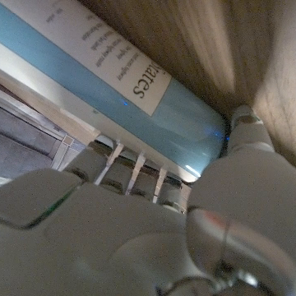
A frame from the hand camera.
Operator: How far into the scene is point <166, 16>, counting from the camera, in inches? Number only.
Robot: 4.2
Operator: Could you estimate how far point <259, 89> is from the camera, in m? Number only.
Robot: 0.110
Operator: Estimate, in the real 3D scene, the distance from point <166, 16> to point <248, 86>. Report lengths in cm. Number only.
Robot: 6.3
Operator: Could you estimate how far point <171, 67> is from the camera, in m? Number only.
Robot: 0.135
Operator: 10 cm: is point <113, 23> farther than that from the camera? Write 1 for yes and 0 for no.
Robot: 1
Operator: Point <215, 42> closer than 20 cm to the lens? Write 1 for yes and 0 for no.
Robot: 1
